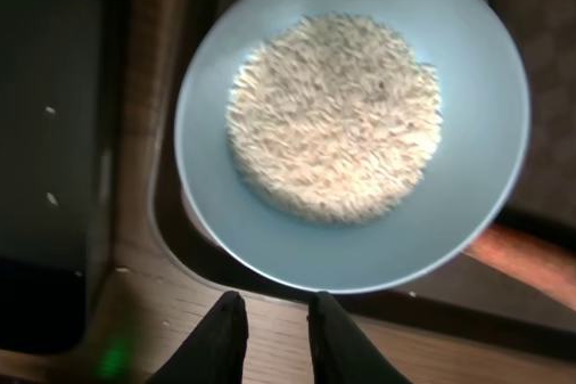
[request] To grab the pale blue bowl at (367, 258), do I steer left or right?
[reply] Right.
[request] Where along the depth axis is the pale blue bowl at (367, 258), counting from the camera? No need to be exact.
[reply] 159 mm.
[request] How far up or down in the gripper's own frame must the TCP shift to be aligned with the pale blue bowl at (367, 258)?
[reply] 28 mm down.
